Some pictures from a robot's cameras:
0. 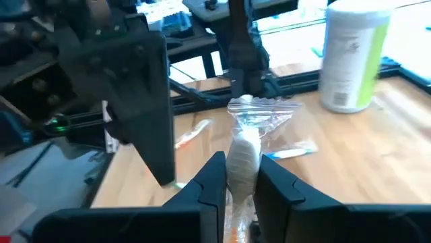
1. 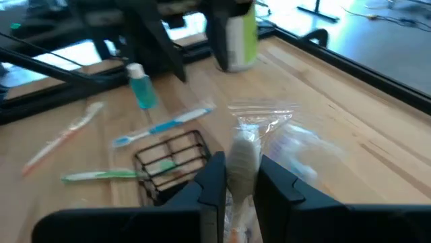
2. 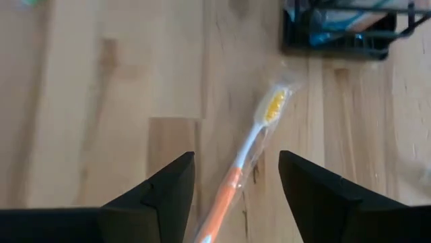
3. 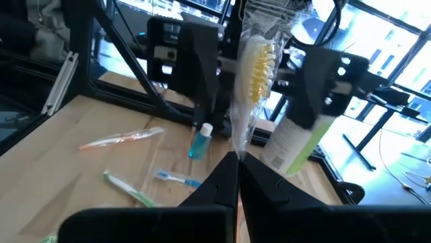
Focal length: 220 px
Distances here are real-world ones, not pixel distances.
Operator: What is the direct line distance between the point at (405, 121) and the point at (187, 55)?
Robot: roughly 473.0 centimeters
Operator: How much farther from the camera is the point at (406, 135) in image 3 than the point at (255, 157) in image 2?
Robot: 364.1 centimeters
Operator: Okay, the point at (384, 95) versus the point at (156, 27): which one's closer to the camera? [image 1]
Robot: the point at (156, 27)
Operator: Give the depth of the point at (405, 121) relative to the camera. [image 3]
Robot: roughly 367.6 centimeters
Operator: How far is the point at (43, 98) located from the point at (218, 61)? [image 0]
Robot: roughly 83.0 centimeters
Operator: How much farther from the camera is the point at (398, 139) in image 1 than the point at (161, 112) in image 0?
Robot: 19.1 centimeters
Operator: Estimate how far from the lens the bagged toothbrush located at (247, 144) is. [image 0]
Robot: roughly 8.4 centimeters
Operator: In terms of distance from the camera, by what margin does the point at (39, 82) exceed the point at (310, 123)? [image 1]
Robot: roughly 20.1 centimeters
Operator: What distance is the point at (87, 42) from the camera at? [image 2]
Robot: roughly 17.6 centimeters
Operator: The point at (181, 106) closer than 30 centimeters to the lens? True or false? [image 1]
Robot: false
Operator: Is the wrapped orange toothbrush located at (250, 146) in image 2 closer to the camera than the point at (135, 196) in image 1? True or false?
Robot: true
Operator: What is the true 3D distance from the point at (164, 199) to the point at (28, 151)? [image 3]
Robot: roughly 25.0 centimeters
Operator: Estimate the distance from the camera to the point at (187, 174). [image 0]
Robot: roughly 42.5 centimeters
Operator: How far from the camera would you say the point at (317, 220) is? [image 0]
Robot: roughly 4.5 centimeters
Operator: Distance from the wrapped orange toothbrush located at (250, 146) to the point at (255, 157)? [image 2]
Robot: roughly 0.9 centimeters
